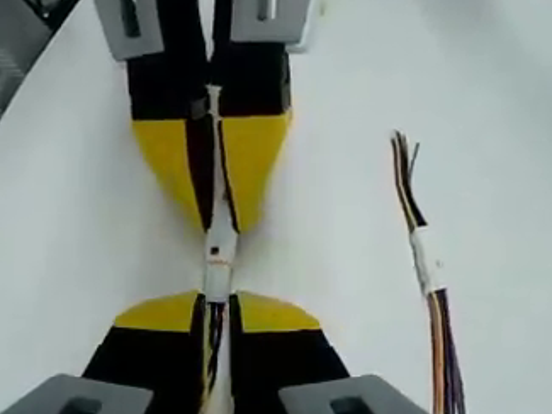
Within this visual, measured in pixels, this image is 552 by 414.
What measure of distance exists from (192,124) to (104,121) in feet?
0.36

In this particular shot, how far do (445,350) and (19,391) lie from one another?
18.6 cm

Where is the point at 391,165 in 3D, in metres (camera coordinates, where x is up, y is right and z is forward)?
(0.021, 0.066, 0.195)

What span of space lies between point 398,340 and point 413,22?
0.887 ft

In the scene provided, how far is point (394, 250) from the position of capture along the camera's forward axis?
0.17m

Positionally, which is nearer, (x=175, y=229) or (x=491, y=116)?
(x=175, y=229)

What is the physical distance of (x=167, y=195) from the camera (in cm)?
17.3

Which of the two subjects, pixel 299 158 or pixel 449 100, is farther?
pixel 449 100

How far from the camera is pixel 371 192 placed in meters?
0.18

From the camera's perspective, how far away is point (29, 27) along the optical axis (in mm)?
223

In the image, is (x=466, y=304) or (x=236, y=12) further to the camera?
(x=466, y=304)

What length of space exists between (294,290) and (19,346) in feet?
0.42

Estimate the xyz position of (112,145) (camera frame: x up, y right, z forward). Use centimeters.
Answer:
(3.3, -9.1, 18.5)

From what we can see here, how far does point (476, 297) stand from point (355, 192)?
0.09 meters

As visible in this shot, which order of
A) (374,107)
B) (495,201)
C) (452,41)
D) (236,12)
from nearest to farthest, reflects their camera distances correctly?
(236,12) → (495,201) → (374,107) → (452,41)

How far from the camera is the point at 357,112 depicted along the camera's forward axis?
214 mm

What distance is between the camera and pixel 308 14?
9.4cm

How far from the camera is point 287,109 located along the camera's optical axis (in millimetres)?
110

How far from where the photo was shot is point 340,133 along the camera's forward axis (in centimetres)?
20.4

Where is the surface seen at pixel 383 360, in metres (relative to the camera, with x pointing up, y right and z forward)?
(-0.068, 0.048, 0.142)

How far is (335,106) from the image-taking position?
0.706ft

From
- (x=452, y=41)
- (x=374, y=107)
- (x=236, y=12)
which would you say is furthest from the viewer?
(x=452, y=41)
